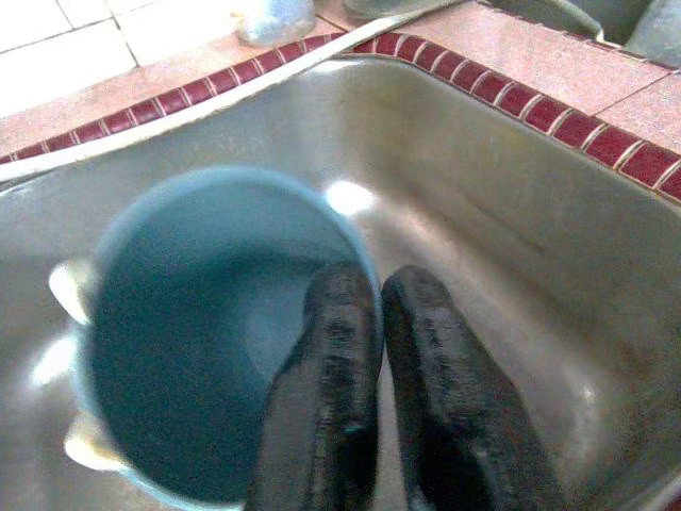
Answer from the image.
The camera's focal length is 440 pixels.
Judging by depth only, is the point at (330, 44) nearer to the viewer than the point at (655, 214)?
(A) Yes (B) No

(B) No

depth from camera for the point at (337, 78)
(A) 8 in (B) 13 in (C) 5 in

(B) 13 in

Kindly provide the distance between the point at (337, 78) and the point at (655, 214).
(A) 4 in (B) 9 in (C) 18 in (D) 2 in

(B) 9 in

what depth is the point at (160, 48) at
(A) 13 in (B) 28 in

(A) 13 in

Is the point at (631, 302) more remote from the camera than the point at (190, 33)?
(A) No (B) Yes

(A) No

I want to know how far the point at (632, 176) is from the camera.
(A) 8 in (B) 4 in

(A) 8 in

